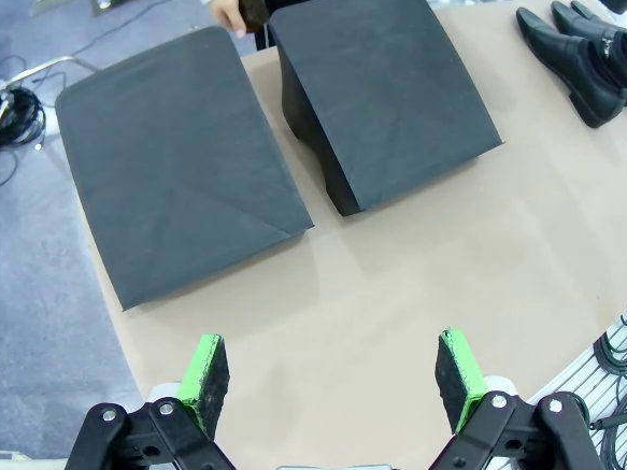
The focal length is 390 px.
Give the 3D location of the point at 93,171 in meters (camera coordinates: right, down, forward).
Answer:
(-0.226, -0.065, 0.350)

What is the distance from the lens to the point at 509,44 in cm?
57.5

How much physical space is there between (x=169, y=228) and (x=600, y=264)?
0.59 meters

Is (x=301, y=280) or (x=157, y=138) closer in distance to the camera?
(x=157, y=138)

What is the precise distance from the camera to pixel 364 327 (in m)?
0.43

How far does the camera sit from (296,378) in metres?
0.41

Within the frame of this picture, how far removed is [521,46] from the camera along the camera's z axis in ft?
1.89

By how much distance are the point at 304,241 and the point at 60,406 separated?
4.216ft

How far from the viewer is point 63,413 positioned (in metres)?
1.10

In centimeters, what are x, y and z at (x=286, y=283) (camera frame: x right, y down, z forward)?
(-3.0, 5.5, 43.6)

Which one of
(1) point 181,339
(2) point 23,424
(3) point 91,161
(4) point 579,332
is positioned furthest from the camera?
(2) point 23,424

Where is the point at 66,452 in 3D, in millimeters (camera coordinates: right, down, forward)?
(-916, 799, 1061)

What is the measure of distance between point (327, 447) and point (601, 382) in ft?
1.88

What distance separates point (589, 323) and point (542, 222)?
0.17m

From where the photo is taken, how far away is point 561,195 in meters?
0.50

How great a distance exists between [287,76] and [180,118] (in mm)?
134

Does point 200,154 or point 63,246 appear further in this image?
point 63,246

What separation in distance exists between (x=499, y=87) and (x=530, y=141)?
0.10 metres

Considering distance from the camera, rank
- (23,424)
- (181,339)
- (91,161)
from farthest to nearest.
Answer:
(23,424), (181,339), (91,161)

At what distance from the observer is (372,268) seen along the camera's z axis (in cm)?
44.9

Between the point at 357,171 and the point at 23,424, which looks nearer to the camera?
the point at 357,171

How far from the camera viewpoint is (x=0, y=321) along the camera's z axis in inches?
45.72

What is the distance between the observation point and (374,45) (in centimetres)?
41.7
